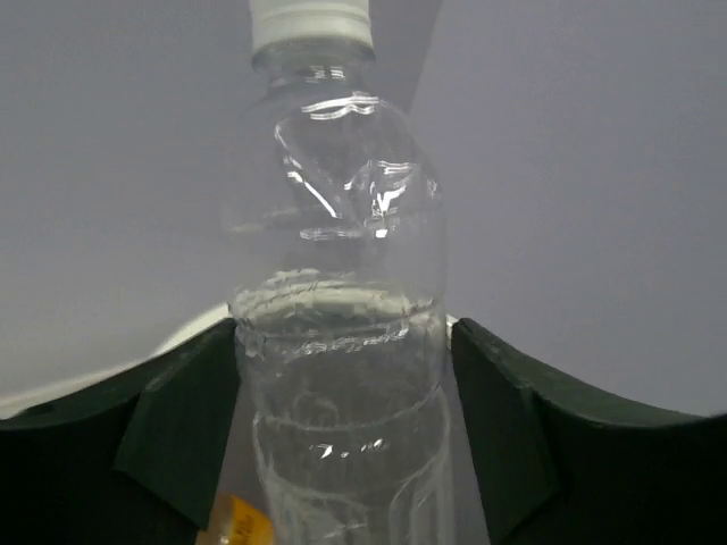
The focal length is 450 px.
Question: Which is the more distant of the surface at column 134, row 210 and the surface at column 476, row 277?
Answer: The surface at column 476, row 277 is deeper.

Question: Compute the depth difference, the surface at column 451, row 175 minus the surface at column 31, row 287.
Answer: Roughly 4.1 inches farther from the camera.

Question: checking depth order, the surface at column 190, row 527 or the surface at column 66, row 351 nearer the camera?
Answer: The surface at column 190, row 527 is in front.

